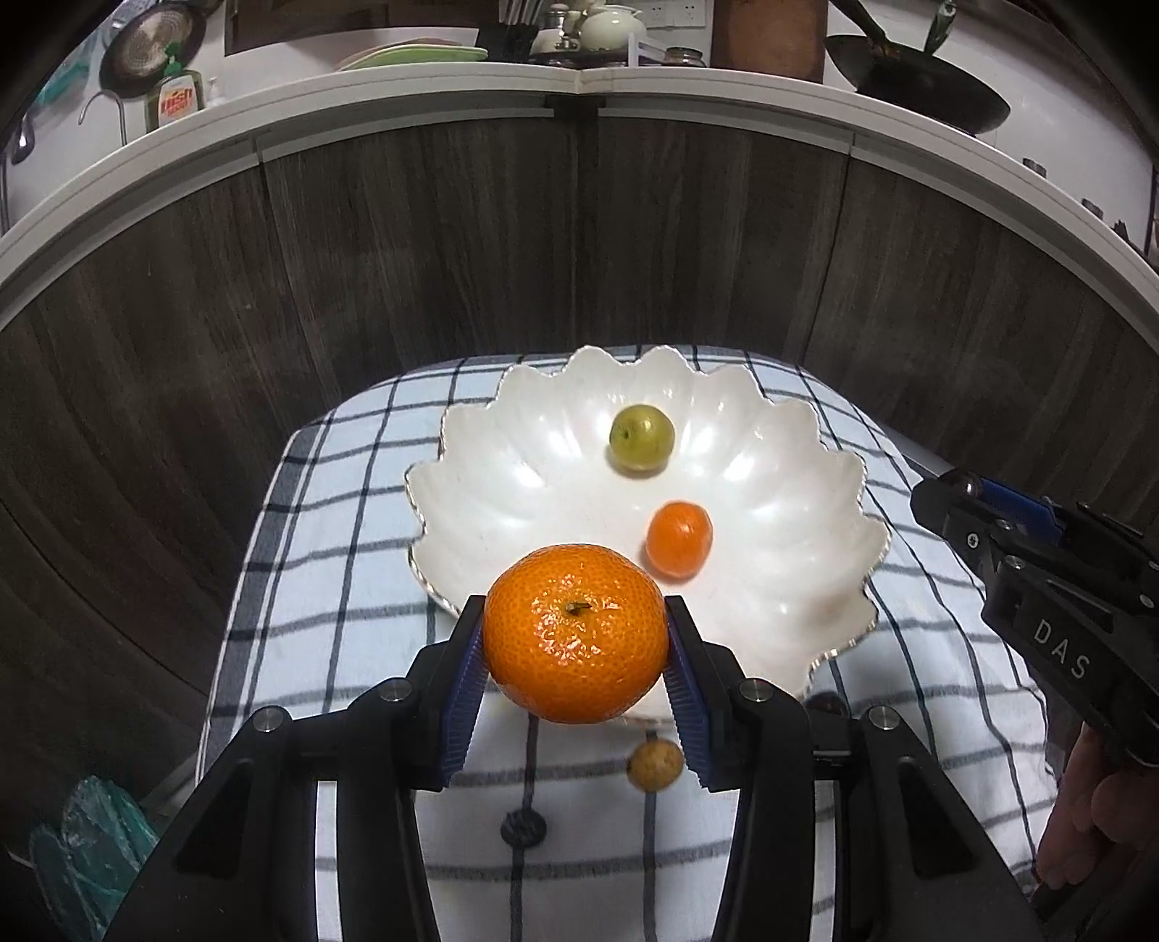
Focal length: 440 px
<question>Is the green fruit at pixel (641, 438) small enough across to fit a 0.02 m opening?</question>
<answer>Nope.</answer>
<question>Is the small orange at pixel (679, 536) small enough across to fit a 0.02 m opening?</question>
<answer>Nope.</answer>
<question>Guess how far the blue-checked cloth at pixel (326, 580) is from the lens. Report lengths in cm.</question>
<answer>26.6</answer>
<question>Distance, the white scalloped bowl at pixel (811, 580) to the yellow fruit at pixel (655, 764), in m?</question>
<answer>0.148</answer>
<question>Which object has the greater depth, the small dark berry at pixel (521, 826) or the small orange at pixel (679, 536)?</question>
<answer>small orange</answer>
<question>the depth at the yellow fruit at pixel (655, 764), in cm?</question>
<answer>17.8</answer>
